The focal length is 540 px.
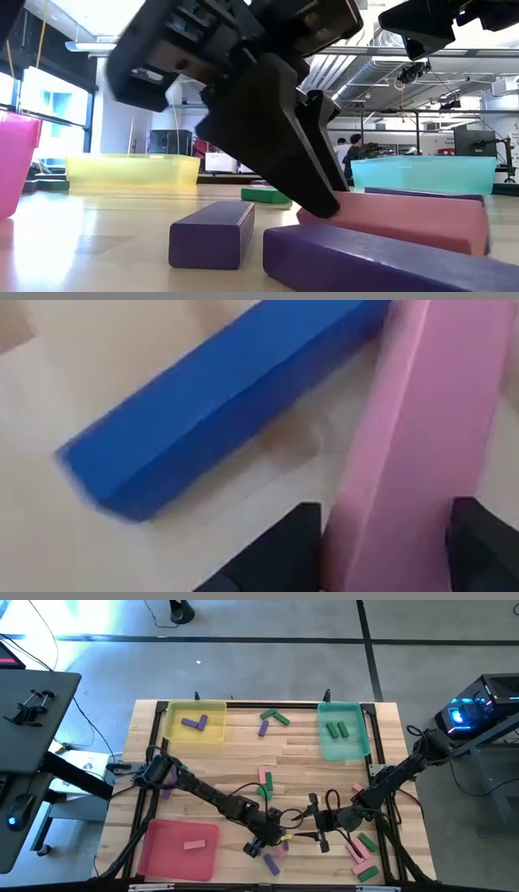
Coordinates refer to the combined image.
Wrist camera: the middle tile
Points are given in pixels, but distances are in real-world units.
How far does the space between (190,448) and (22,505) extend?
1.20 inches

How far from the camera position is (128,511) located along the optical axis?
0.095 meters

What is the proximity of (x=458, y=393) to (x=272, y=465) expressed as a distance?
4.1cm

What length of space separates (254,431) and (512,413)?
0.174 feet

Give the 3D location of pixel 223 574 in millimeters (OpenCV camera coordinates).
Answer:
(-5, 17, 76)

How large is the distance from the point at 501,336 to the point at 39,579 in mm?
99

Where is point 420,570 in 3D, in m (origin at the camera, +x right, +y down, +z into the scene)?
(0.030, 0.023, 0.099)

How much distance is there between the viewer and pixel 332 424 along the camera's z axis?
11.4 cm

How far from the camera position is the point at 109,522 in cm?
10.1

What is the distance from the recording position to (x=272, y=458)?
0.373 ft

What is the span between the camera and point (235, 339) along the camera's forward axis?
106 millimetres

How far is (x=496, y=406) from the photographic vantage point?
11.2 centimetres

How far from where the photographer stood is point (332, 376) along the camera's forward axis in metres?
0.117

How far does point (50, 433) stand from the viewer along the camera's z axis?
0.111 metres

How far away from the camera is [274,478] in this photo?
0.370ft

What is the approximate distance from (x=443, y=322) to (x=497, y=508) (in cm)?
3.9

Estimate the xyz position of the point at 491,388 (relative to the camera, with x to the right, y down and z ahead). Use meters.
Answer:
(0.047, -0.012, 0.106)
